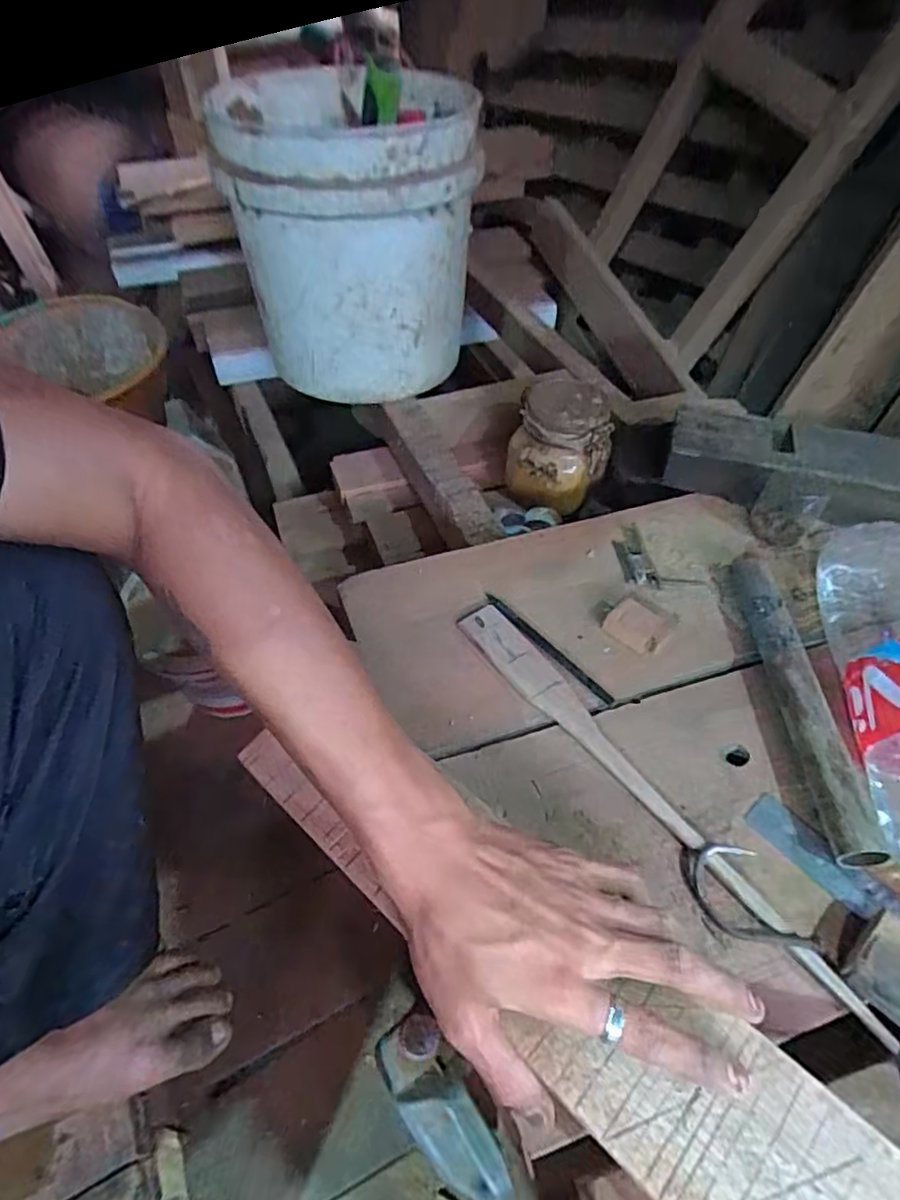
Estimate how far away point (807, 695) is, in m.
0.440
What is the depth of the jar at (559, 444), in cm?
72.1
